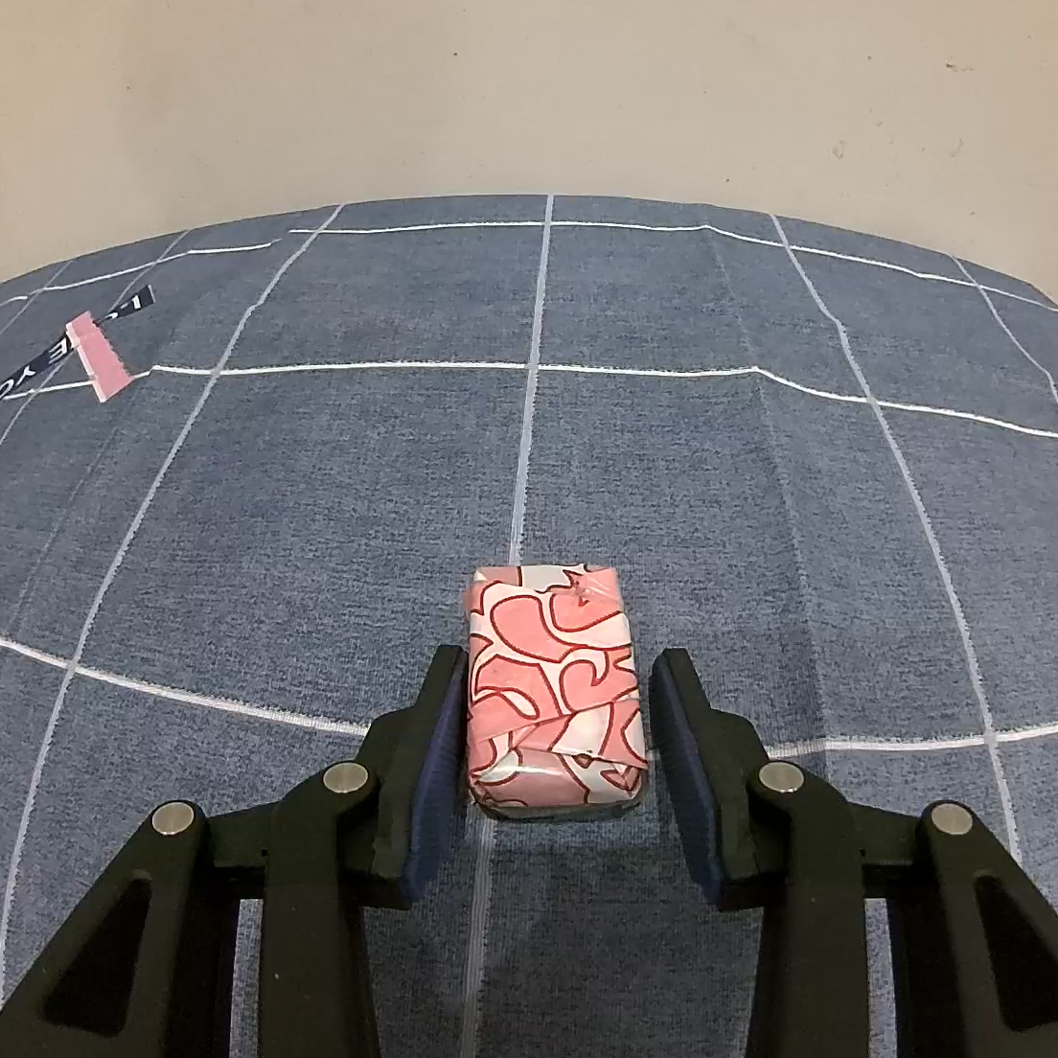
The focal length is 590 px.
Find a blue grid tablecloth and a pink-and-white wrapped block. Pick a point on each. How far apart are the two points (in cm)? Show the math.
Blue grid tablecloth: at (755, 490), depth ≈ 16.2 cm
Pink-and-white wrapped block: at (554, 691), depth ≈ 10.2 cm
Difference across the image ≈ 6.9 cm
Depth difference = 16.2 − 10.2 = 6.0 cm
Total distance = √(difference across the image² + depth difference²) = √(6.9² + 6.0²) = 9.1 cm
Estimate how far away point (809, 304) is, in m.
0.231
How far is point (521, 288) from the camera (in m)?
0.229
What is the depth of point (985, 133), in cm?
22.3
